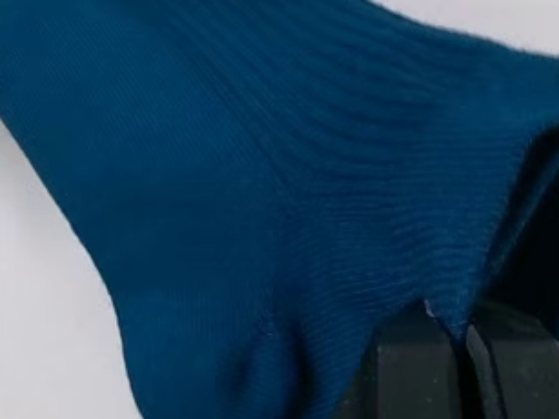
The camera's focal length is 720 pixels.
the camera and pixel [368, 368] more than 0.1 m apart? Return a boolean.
false

